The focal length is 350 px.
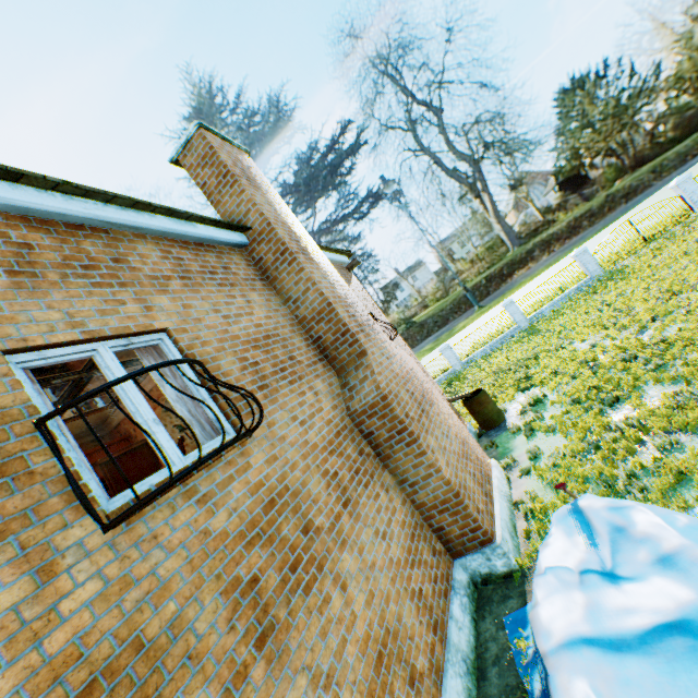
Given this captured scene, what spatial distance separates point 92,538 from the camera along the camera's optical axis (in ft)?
9.05

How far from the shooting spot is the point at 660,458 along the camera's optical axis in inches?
244

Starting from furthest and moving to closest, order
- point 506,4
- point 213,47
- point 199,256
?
point 213,47 → point 506,4 → point 199,256

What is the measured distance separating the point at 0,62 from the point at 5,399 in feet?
261

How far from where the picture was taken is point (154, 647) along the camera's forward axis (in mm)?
2645

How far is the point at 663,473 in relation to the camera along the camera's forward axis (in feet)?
18.4

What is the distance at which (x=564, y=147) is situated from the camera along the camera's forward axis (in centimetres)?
5947

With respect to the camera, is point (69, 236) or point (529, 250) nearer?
point (69, 236)

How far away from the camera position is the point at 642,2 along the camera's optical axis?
4500cm

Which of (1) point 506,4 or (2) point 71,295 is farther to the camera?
(1) point 506,4

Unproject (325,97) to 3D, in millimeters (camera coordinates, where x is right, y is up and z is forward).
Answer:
(-4355, 46685, 64812)

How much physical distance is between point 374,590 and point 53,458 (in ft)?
13.3

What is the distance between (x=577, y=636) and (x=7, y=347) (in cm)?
576

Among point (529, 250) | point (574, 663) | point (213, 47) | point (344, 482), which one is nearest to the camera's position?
point (574, 663)

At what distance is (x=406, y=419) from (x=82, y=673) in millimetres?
5221

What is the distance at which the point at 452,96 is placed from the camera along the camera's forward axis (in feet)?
202

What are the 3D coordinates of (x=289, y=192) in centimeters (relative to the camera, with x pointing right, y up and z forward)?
(-1293, 3405, 7594)

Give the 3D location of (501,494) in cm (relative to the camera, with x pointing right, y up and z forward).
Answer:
(335, -321, 769)

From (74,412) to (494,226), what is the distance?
255ft

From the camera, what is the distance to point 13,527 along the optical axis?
2467mm

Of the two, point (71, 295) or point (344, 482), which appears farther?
point (344, 482)

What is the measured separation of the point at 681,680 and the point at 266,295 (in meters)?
7.35

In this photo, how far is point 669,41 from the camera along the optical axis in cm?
4609
